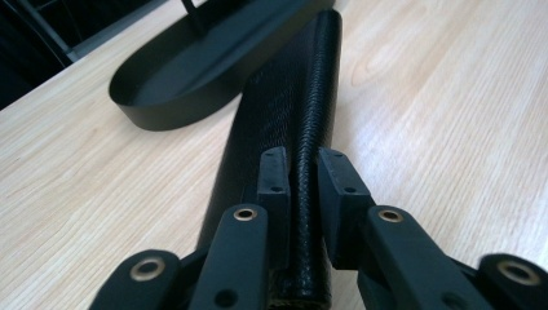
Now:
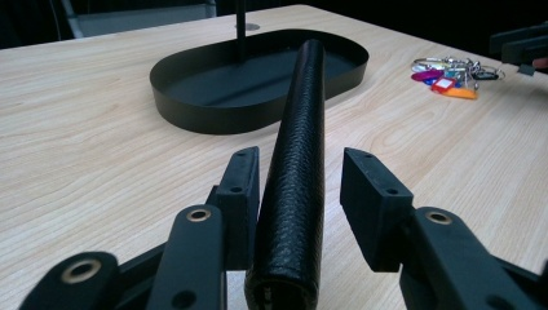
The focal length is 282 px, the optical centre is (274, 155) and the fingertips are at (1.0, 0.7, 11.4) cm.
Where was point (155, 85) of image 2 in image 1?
[117, 100]
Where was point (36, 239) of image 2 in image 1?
[46, 283]
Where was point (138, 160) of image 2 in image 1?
[121, 178]
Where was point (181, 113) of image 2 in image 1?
[152, 115]
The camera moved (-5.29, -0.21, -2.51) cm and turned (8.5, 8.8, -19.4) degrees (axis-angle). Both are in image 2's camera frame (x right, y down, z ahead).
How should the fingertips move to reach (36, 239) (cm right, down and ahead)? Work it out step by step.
In image 1: (46, 283)
Lens distortion: small
Without the rotation = (46, 283) rotated by (-8.5, -8.8, 19.4) degrees = (-104, 249)
Shift in x = -104 - 36 = -140 px
Pixels from centre = -104 - 274 = -378 px
Depth = (focal length · move right - pixels from centre · move ahead) / shift = (282 · (-5.29) - (-378) · (-2.51)) / (-140) = (-1491.78 - 948.78) / (-140) = -2440.56 / (-140) = 17.4 cm
Right of the camera ≈ -14.8 cm
Down from the camera ≈ 5.3 cm
Offset = (right, down, depth) - fingertips = (-14.8, 5.3, 17.4) - (1.0, 0.7, 11.4) = (-15.8, 4.6, 6.0) cm
Would closing now pinch that exact spot? no
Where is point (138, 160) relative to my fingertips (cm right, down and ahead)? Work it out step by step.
In image 1: (121, 178)
Lens distortion: small
Without the rotation = (121, 178) rotated by (-8.5, -8.8, 19.4) degrees = (52, 158)
Shift in x = 52 - 138 = -86 px
Pixels from centre = 52 - 274 = -222 px
Depth = (focal length · move right - pixels from centre · move ahead) / shift = (282 · (-5.29) - (-222) · (-2.51)) / (-86) = (-1491.78 - 557.22) / (-86) = -2049 / (-86) = 23.8 cm
Right of the camera = (x - centre x) · depth / focal length = (138 - 274) · 23.8 / 282 = -11.5 cm
Down from the camera = (y - centre y) · depth / focal length = (160 - 155) · 23.8 / 282 = 0.4 cm
Offset = (right, down, depth) - fingertips = (-11.5, 0.4, 23.8) - (1.0, 0.7, 11.4) = (-12.5, -0.3, 12.4) cm
Would closing now pinch that exact spot? no
